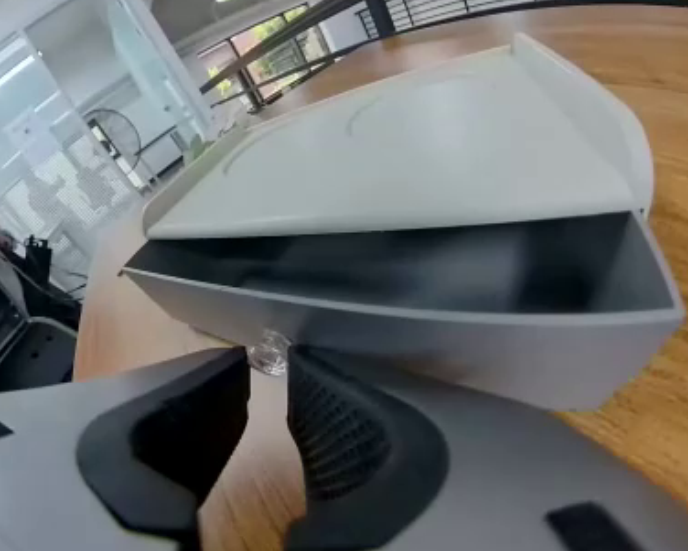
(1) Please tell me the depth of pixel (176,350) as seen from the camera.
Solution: 0.2 meters.
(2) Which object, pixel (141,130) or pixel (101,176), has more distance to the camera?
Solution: Pixel (141,130).
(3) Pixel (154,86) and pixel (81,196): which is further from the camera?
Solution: Pixel (154,86).
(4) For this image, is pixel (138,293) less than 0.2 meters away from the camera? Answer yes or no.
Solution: No.
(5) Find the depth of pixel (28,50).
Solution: 0.9 meters.
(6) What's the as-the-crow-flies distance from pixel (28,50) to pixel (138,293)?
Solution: 3.2 meters.
